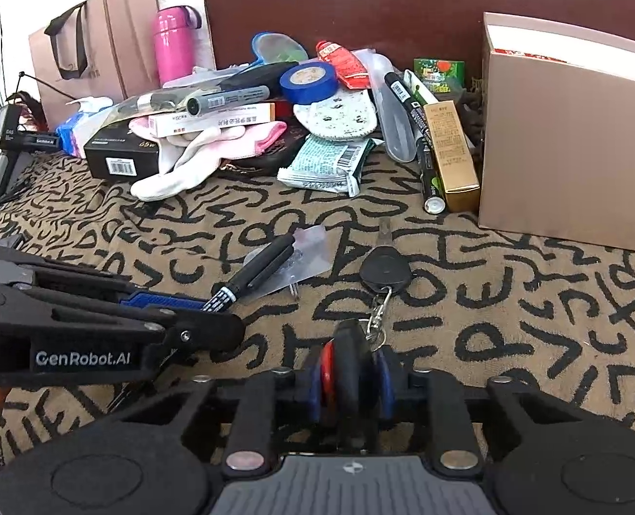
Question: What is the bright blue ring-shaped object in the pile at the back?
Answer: A roll of tape

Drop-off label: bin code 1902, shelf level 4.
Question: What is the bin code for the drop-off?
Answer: 1902

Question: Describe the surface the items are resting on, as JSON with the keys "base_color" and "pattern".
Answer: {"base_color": "tan", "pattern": "black letters and squiggles"}

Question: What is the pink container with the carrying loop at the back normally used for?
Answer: Holding drinks

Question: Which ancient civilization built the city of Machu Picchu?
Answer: Machu Picchu was built by the Inca civilization in the 15th century.

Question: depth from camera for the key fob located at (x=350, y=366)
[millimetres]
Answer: 110 mm

